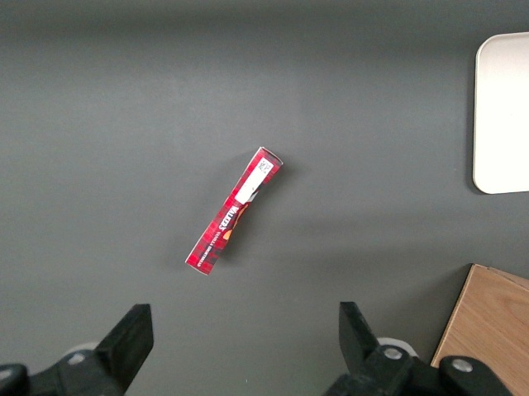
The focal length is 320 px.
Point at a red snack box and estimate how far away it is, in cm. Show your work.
Location: (234, 211)
Edges: (195, 268), (272, 153)
Span in the image = √((272 − 195)² + (268 − 153)²) = 138 px
True span ≈ 22.0 cm
Depth = focal length × true span / span in the image = 320 × 22.0 / 138 = 51.0 cm
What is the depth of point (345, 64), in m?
0.536
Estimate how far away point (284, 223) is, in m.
0.576
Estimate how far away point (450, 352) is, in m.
0.587
